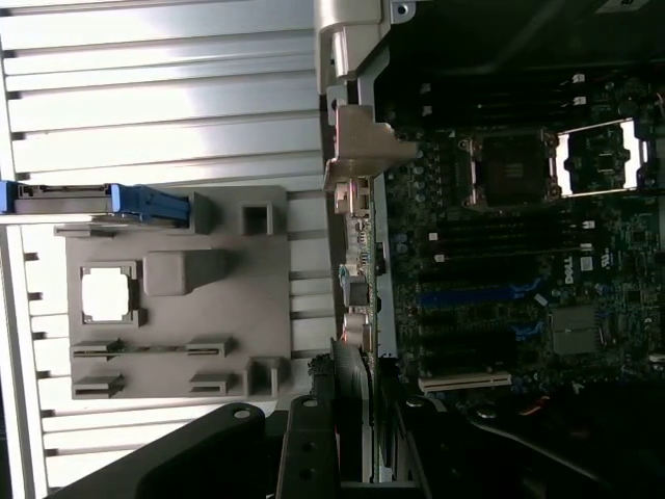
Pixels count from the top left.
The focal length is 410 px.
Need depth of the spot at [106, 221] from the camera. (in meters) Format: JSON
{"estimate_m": 0.271}
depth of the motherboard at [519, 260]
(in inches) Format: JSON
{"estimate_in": 15.4}
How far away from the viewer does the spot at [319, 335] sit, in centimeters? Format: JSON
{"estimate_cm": 41.2}
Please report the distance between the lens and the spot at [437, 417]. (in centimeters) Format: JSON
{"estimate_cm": 10.3}
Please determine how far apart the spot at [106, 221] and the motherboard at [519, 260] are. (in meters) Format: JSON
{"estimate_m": 0.353}
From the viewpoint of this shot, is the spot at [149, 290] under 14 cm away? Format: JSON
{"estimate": false}
